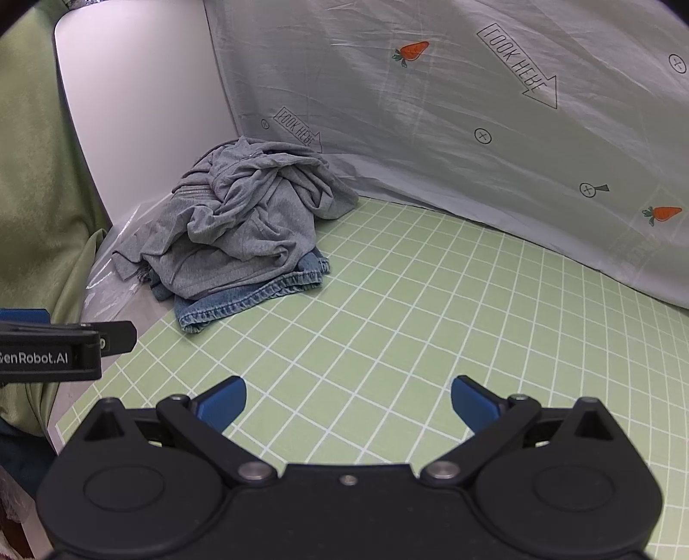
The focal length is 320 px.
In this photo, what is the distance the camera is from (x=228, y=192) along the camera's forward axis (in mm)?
401

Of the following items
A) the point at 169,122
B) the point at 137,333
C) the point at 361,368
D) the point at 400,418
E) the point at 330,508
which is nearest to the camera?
the point at 330,508

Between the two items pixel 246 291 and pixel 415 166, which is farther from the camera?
pixel 415 166

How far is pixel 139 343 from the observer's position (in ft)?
1.197

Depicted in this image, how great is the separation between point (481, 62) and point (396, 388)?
0.453 m

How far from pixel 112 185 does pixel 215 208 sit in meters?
0.294

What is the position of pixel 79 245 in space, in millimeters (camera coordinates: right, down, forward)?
(-554, -108, 471)

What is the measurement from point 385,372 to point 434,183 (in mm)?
383

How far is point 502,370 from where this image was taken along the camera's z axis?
1.028 feet

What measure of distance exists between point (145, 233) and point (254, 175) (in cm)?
26.7

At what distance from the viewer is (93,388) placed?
0.308m

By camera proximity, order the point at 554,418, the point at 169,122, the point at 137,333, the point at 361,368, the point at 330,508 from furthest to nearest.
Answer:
the point at 169,122 → the point at 137,333 → the point at 361,368 → the point at 554,418 → the point at 330,508

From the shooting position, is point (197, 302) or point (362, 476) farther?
point (197, 302)

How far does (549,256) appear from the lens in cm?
45.6

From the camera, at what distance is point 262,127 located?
2.141 ft

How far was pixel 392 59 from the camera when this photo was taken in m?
0.416

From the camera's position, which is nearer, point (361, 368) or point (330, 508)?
point (330, 508)

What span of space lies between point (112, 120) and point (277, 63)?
0.362 m

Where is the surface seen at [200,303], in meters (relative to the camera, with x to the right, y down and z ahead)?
(-0.193, 0.006, 0.379)

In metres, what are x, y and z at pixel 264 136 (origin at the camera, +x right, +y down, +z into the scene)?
(-0.204, -0.380, 0.663)

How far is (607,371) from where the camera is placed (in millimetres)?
290

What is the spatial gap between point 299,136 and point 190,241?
1.263 feet

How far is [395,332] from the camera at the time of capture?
1.187 feet
